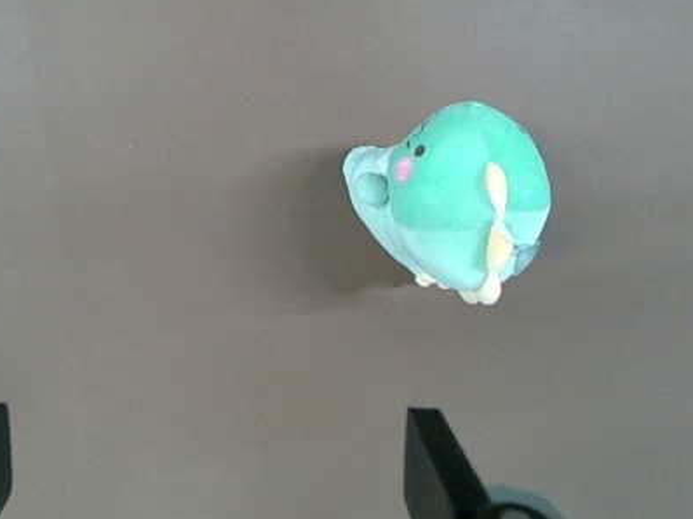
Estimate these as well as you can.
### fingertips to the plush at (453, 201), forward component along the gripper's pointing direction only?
25.6 centimeters

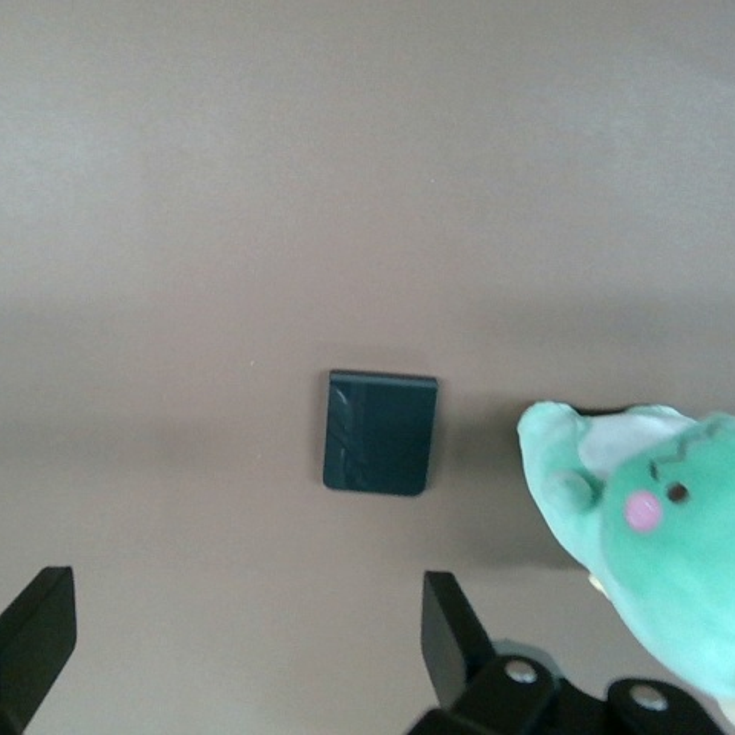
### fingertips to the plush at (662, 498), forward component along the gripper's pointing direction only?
8.6 centimeters

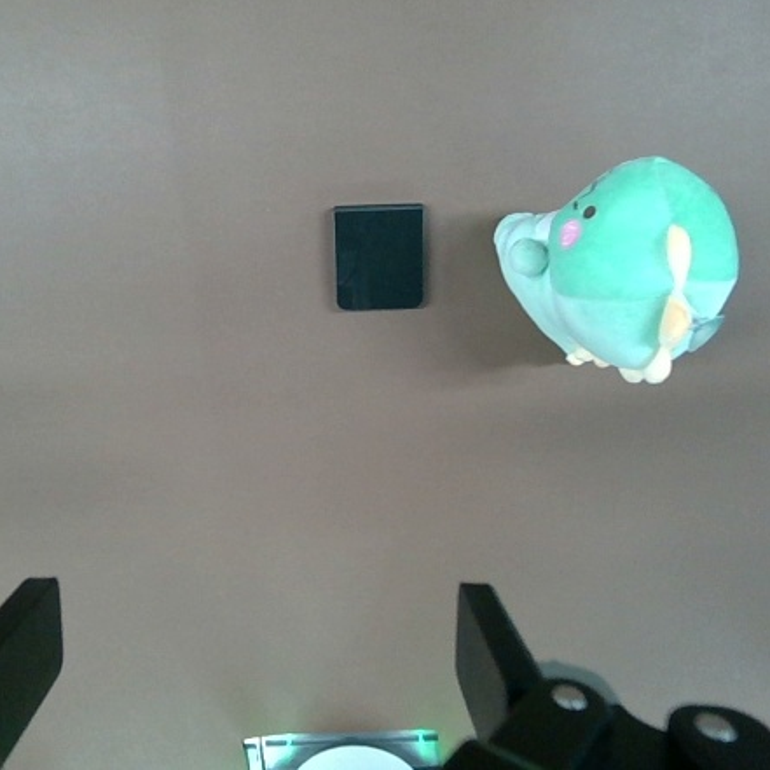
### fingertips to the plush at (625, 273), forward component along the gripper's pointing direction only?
22.2 centimeters

